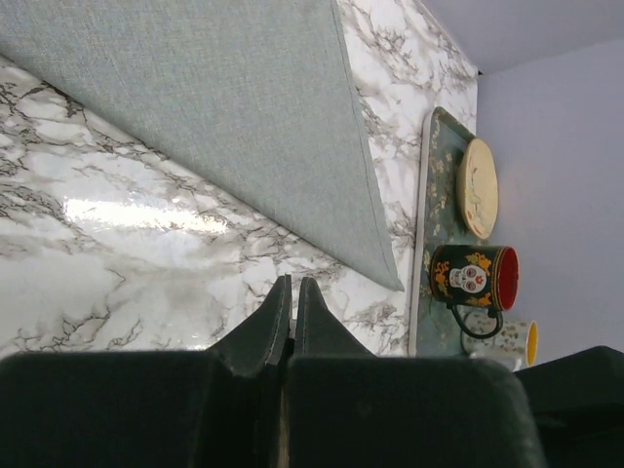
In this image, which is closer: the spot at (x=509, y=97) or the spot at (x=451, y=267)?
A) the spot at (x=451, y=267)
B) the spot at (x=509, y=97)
A) the spot at (x=451, y=267)
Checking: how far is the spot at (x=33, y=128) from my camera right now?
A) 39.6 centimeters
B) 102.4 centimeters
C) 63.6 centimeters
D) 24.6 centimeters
D) 24.6 centimeters
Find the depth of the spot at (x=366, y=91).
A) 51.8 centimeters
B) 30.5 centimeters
A) 51.8 centimeters
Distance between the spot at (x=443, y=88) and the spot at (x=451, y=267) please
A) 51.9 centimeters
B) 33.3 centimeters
B) 33.3 centimeters
